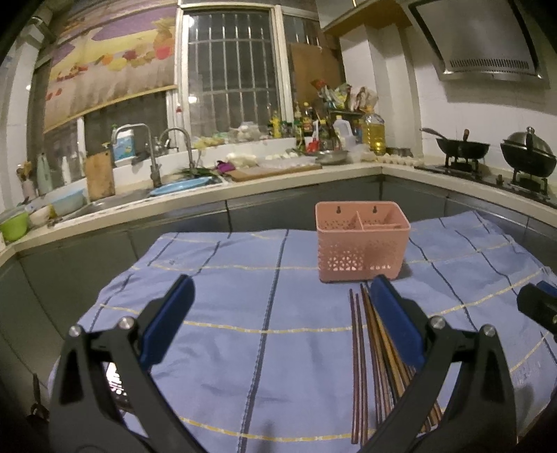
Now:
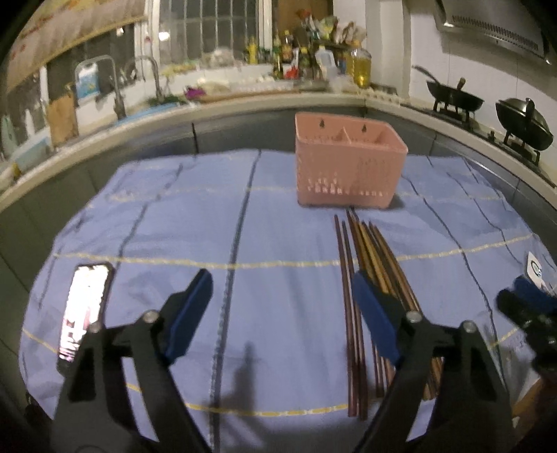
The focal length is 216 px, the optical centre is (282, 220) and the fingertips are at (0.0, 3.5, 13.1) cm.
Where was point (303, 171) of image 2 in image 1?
[323, 255]
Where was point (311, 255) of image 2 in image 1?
[329, 322]
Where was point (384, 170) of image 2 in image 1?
[391, 248]
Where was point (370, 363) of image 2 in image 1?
[372, 403]
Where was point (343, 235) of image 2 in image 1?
[356, 306]
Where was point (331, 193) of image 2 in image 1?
[347, 271]
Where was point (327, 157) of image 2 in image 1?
[342, 242]
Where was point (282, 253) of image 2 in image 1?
[306, 322]
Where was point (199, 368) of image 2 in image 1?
[235, 404]
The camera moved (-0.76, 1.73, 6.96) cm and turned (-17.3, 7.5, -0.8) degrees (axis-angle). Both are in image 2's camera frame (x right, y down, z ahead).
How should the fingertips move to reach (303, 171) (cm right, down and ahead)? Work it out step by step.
Same point in image 1: (323, 255)
Lens distortion: too large to triangulate
Depth by eye ≈ 28.7 cm
Right of the camera ≈ 2.9 cm
Down from the camera ≈ -6.7 cm
Offset = (right, down, depth) - fingertips = (2.9, -6.7, 28.7) - (0.0, 3.5, 13.1) = (2.9, -10.2, 15.6) cm
Between the fingers? no
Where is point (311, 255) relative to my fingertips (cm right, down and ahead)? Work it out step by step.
Same point in image 1: (329, 322)
Lens distortion: too large to triangulate
Depth by eye ≈ 25.0 cm
Right of the camera ≈ 3.5 cm
Down from the camera ≈ 4.1 cm
Offset = (right, down, depth) - fingertips = (3.5, 4.1, 25.0) - (0.0, 3.5, 13.1) = (3.5, 0.6, 11.9) cm
Between the fingers? no
